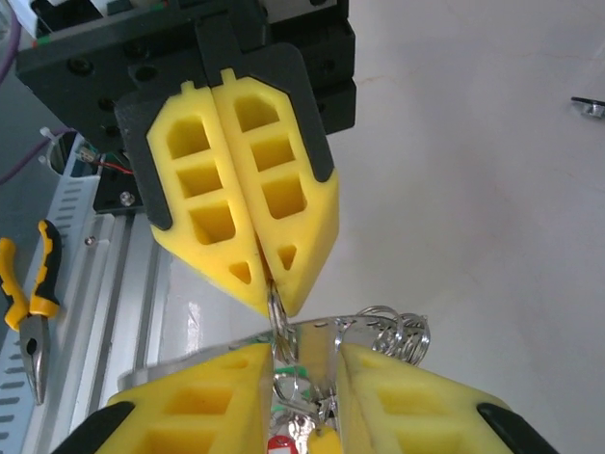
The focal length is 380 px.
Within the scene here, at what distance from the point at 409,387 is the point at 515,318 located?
25.6 cm

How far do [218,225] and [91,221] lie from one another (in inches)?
12.13

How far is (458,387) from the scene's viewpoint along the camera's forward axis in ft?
0.23

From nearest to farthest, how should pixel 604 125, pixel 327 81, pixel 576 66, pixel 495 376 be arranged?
pixel 327 81
pixel 495 376
pixel 604 125
pixel 576 66

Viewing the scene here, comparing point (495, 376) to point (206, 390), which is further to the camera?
point (495, 376)

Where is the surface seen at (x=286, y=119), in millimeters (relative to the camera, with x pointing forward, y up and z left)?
(101, 29, 4)

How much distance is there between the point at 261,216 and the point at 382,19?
0.51 meters

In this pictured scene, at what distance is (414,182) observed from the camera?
1.175 ft

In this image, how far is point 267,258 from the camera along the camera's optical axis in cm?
9.9

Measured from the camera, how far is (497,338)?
275mm

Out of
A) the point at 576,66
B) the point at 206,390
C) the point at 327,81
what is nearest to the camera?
the point at 206,390

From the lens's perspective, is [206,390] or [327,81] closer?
[206,390]

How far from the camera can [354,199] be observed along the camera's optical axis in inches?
13.88

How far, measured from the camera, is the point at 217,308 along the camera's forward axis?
0.30m

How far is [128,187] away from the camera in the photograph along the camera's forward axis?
36.4 centimetres

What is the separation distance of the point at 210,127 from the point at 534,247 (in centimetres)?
30.7

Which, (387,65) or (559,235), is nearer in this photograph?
(559,235)

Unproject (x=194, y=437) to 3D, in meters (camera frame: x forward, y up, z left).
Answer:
(0.059, -0.033, 0.017)

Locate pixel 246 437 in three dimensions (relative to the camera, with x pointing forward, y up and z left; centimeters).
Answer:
(5.9, -3.3, 0.9)

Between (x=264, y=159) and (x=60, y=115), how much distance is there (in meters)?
0.07

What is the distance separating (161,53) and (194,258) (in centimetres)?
6.3

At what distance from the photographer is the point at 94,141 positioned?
0.13 metres

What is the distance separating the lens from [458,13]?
0.51 meters
